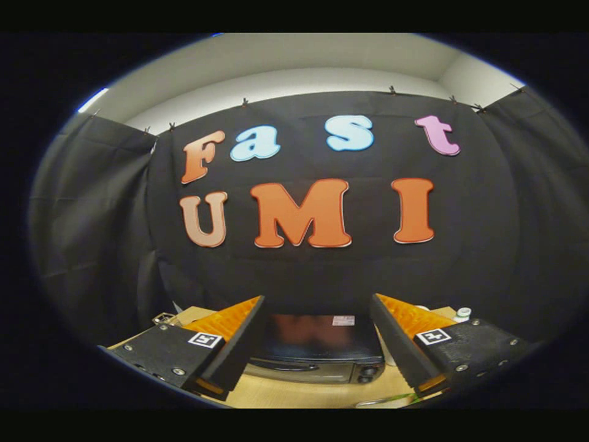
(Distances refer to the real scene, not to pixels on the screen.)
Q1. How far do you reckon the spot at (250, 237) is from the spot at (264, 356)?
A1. 21.4 in.

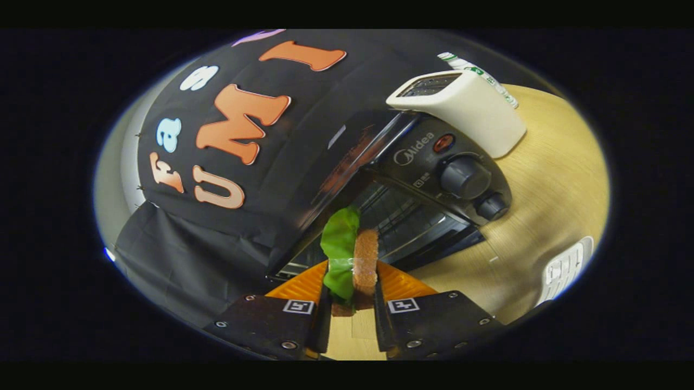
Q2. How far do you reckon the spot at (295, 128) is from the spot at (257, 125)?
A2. 5.6 in.

